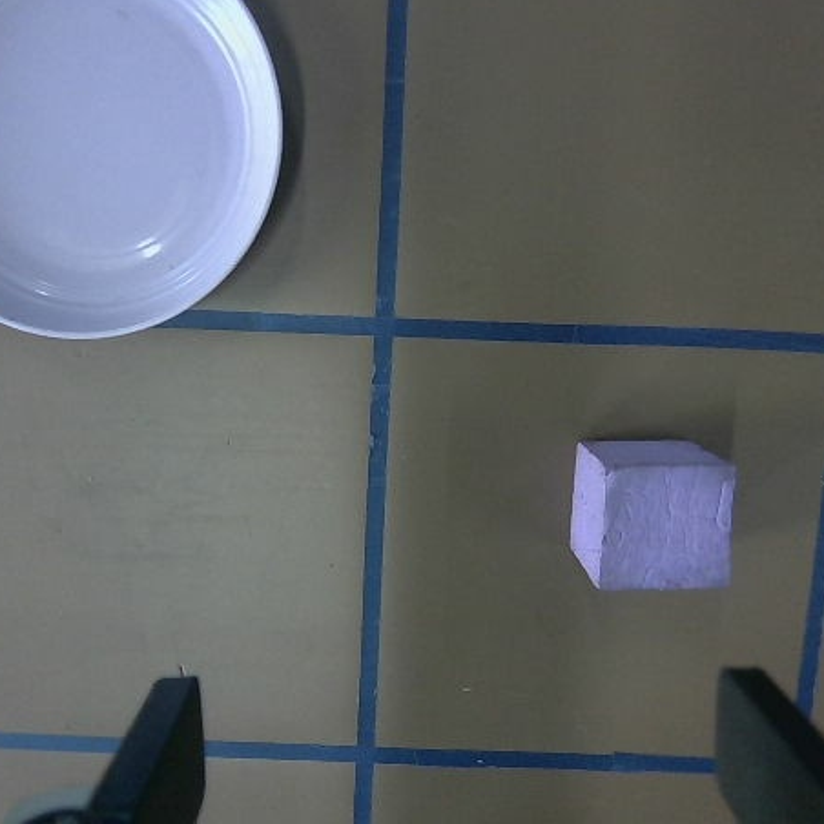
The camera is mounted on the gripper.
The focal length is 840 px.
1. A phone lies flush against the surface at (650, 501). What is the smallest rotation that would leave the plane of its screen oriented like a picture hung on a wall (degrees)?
87 deg
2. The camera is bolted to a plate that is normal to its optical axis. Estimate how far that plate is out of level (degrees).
11 deg
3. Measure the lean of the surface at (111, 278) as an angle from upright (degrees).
68 deg
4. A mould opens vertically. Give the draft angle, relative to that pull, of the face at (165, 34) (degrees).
82 deg
